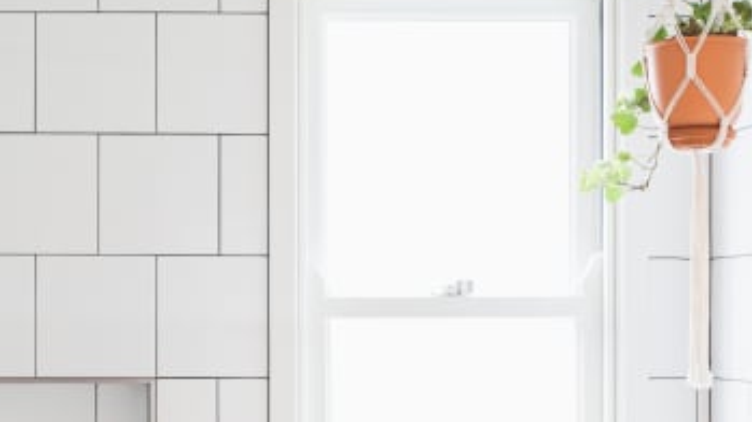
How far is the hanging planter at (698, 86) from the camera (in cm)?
211.3
